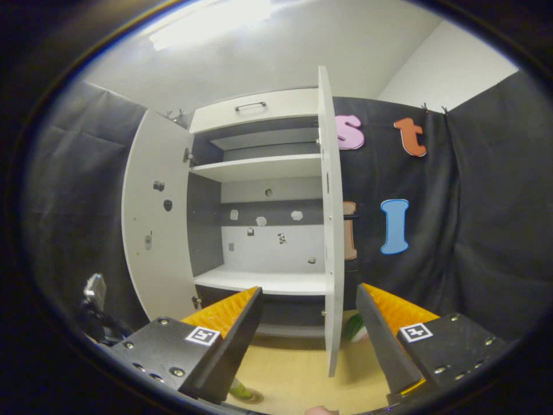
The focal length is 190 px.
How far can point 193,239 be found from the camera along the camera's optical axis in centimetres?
65.0

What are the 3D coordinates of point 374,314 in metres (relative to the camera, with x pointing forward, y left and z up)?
(0.085, -0.058, -0.077)

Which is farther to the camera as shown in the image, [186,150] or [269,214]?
[269,214]

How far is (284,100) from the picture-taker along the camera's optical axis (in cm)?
55.1

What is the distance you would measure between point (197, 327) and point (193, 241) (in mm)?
643

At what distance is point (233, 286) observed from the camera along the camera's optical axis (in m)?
0.598

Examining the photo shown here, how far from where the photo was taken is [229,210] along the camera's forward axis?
34.00 inches

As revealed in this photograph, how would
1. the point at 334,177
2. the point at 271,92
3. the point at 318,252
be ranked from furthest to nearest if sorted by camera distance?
the point at 318,252 → the point at 271,92 → the point at 334,177

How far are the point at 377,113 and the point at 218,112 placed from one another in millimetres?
820

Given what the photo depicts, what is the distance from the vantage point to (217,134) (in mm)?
658

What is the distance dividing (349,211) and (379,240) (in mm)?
223

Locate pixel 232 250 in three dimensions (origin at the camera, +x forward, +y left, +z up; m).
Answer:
(0.855, 0.218, -0.231)

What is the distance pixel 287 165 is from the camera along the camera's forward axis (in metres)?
0.614

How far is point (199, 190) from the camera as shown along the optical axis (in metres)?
0.693

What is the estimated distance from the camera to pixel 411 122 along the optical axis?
0.745 meters

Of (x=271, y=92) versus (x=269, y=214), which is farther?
(x=269, y=214)

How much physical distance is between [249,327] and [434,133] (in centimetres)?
125.2

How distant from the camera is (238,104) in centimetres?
59.0

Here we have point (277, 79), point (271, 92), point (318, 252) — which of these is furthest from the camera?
point (277, 79)

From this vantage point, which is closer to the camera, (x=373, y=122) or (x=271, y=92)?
(x=271, y=92)

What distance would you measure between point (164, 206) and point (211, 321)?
51.6 cm

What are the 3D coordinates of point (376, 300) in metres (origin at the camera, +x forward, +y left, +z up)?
(0.102, -0.068, -0.076)

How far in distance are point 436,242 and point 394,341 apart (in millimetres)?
1021
